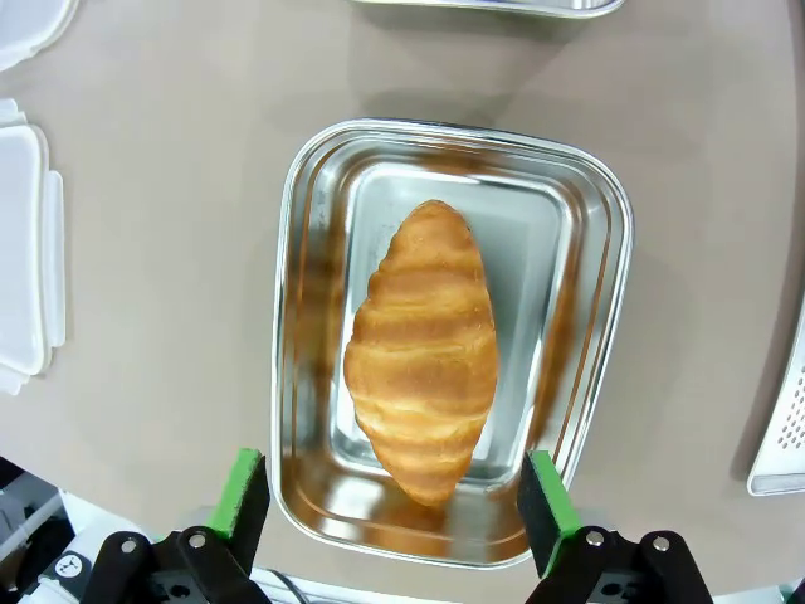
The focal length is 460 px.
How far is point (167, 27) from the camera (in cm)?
19.5
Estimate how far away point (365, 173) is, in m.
0.196
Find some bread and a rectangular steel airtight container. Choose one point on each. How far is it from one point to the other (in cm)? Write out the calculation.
Bread: pixel (421, 349), depth ≈ 18.3 cm
Rectangular steel airtight container: pixel (302, 378), depth ≈ 20.0 cm
Difference across the image ≈ 5.5 cm
Depth difference = 20.0 - 18.3 = 1.7 cm
Straight-line distance = sqrt(difference across the image^2 + depth difference^2) = sqrt(5.5^2 + 1.7^2) = 5.8 cm
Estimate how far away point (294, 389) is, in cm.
19.6
